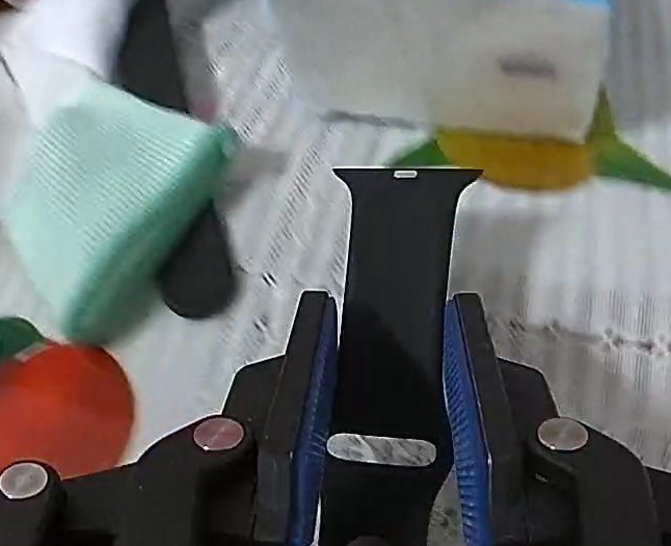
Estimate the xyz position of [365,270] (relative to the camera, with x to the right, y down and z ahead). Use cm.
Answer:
(0.6, 0.0, 12.8)

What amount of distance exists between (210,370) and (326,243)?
45mm

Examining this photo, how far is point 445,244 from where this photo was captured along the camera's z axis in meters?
0.128

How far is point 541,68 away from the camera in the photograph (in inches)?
6.03

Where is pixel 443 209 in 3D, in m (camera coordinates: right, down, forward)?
(0.022, -0.013, 0.130)

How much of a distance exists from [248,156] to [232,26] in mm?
65

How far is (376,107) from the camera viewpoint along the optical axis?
181 mm

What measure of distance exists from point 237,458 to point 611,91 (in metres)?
0.166

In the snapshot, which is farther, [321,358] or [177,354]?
[177,354]

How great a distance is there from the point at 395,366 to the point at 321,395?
25 mm

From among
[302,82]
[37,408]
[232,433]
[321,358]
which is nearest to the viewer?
[232,433]

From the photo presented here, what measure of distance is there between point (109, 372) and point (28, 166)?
0.220 ft

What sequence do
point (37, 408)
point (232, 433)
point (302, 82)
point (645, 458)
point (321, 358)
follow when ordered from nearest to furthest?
1. point (232, 433)
2. point (321, 358)
3. point (645, 458)
4. point (37, 408)
5. point (302, 82)

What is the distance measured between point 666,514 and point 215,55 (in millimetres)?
195

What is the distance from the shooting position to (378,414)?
0.118 metres

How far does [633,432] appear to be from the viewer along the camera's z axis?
13.2cm

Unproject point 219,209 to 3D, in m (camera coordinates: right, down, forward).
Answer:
(-0.032, -0.017, 0.176)

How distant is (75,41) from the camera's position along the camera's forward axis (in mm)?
194

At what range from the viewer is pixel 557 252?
0.158 m

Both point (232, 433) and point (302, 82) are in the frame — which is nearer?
point (232, 433)

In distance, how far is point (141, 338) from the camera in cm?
15.9

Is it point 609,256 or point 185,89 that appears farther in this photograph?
point 185,89

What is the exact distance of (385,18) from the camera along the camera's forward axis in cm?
15.0
